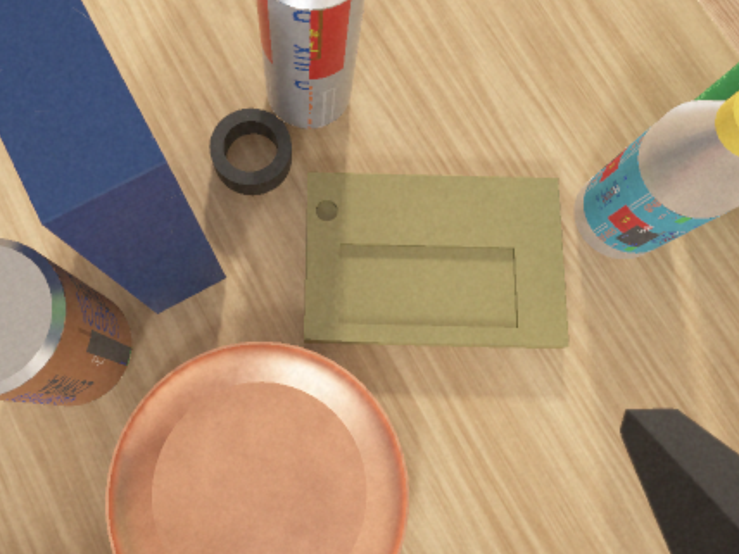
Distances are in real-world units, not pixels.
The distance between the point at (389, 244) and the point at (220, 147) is 11.4 cm.
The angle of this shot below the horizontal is 77°.
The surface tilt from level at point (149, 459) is 23°.
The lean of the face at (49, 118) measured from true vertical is 90°.
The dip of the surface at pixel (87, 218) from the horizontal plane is 90°.
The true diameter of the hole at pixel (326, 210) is 1.3 cm.
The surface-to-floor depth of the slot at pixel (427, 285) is 0.3 cm.
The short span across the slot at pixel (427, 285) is 4.7 cm.
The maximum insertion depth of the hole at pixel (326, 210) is 0.5 cm.
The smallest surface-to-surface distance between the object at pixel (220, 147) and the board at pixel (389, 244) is 1.2 cm.
